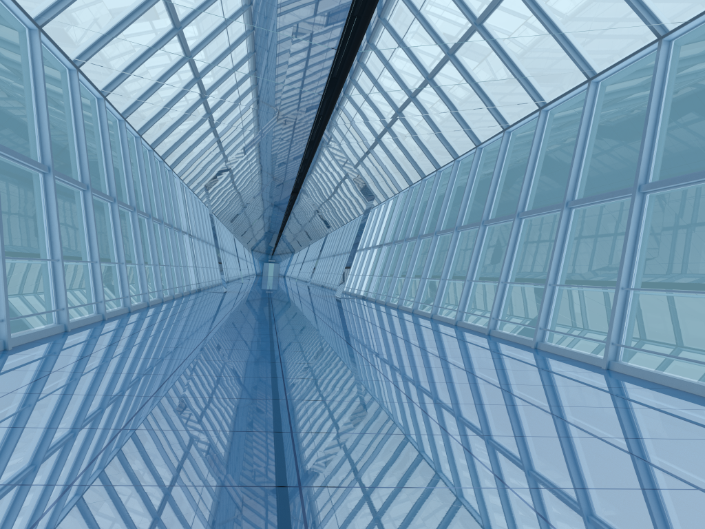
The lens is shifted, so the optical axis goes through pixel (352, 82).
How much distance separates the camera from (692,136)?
42988 mm

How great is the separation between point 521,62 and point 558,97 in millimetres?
3246

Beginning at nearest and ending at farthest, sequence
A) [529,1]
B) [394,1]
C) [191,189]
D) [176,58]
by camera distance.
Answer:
[394,1] → [529,1] → [176,58] → [191,189]

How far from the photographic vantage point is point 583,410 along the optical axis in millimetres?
4655

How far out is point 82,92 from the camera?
30.8 meters

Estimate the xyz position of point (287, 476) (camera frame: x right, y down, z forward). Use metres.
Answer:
(-0.31, 1.90, 2.81)

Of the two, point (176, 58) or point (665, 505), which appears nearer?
point (665, 505)

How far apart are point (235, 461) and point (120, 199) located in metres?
24.2

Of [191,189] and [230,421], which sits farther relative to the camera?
[191,189]

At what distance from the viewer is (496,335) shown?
1053cm

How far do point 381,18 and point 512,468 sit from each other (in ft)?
13.9

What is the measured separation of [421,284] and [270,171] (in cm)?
544

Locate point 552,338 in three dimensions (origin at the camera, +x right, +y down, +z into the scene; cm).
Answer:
(1049, 1341, 3058)

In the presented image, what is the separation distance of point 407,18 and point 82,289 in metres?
20.6

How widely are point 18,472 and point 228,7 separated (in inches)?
192

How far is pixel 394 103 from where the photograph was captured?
32.9ft

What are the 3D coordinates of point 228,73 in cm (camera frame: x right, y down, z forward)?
(-194, -15, 915)

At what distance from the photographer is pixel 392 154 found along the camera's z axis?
15.3 meters

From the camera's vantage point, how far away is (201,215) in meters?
24.6

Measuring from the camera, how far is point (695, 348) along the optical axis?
36.8 metres

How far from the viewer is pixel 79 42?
958 centimetres

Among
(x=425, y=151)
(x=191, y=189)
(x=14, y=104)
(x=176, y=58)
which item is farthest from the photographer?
(x=14, y=104)

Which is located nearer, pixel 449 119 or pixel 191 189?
pixel 449 119
